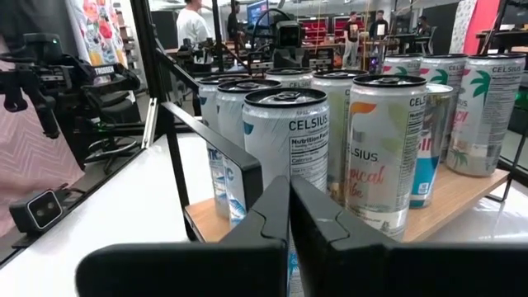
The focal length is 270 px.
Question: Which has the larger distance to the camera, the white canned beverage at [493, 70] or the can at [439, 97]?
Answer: white canned beverage

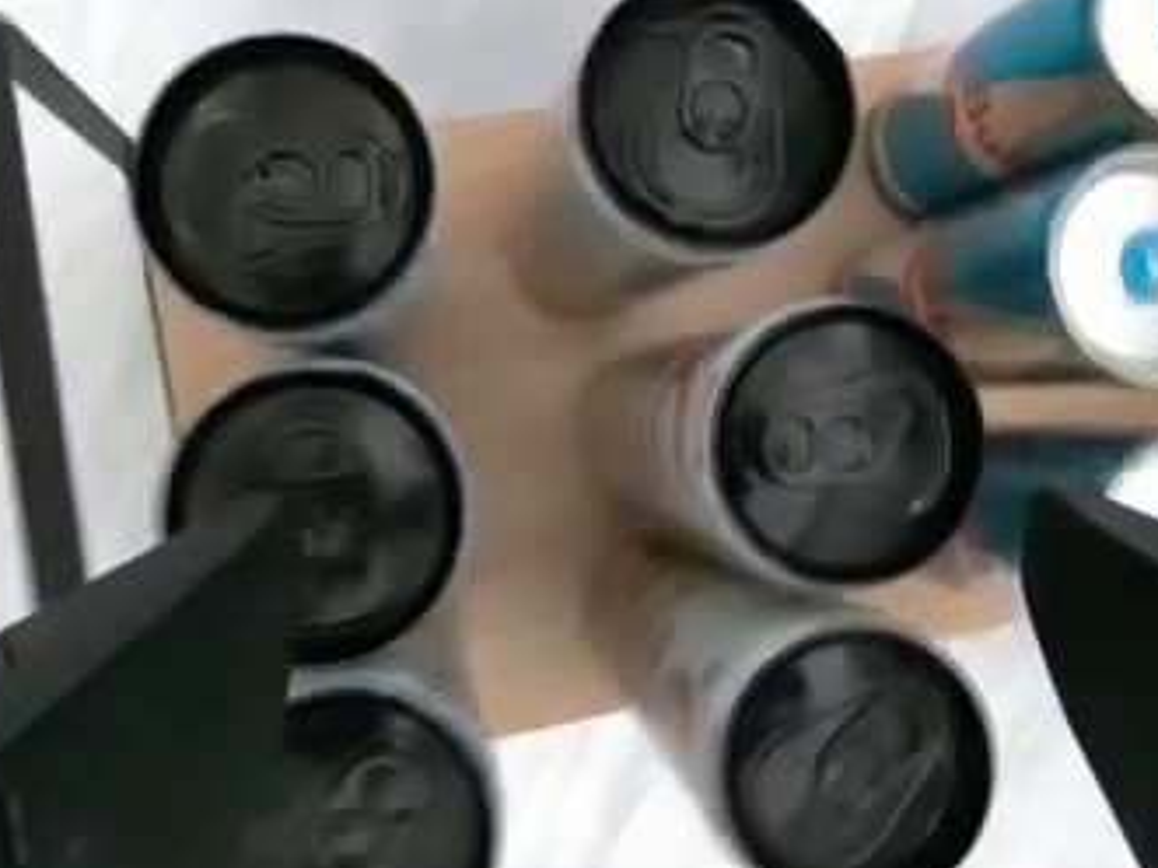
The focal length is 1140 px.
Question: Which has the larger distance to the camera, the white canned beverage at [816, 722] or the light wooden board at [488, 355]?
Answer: light wooden board

